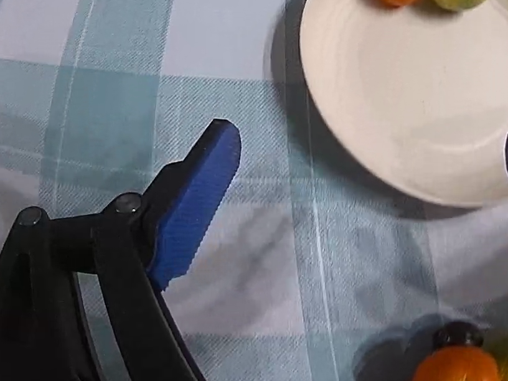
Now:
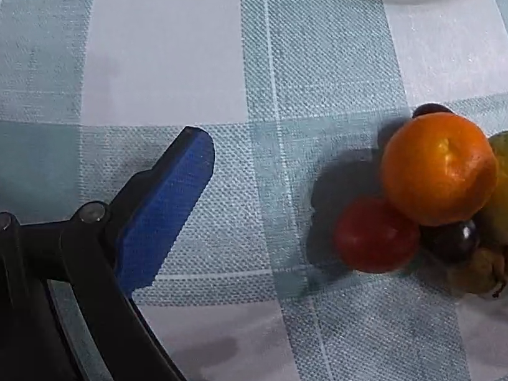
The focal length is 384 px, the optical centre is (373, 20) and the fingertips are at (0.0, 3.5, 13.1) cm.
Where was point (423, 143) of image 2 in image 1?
[444, 379]
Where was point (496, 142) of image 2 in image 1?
[506, 357]
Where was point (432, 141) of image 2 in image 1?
[452, 378]
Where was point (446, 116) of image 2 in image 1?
[465, 353]
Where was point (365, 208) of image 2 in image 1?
out of view
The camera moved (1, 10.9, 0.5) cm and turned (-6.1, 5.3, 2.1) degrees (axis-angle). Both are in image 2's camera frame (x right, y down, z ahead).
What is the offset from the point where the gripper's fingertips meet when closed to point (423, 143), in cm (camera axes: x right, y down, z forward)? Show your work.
Match in image 1: (444, 379)
Lens distortion: too large to triangulate
Estimated depth ≈ 13.3 cm
Right of the camera ≈ 1.8 cm
Down from the camera ≈ 4.4 cm
From the fingertips = (right, down, depth) − fingertips = (1.8, 4.4, 13.3) − (0.0, 3.5, 13.1) = (1.8, 0.9, 0.2) cm
Would the fingertips close on that exact spot? yes
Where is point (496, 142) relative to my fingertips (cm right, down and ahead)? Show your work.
Match in image 1: (506, 357)
Lens distortion: too large to triangulate
Estimated depth ≈ 15.6 cm
Right of the camera ≈ 5.4 cm
Down from the camera ≈ 5.3 cm
From the fingertips = (right, down, depth) − fingertips = (5.4, 5.3, 15.6) − (0.0, 3.5, 13.1) = (5.4, 1.8, 2.5) cm
Would the fingertips close on that exact spot? no
